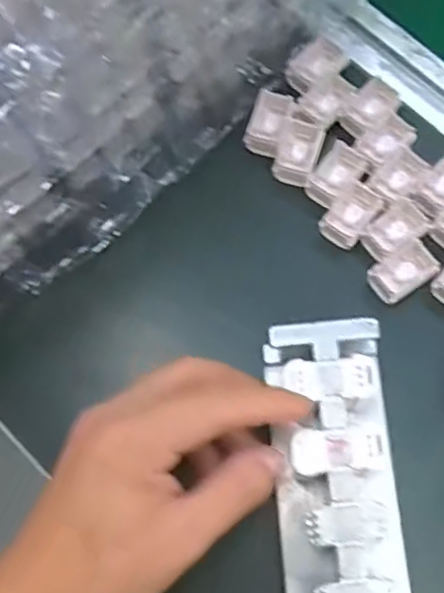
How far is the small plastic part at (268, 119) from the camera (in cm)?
38.3
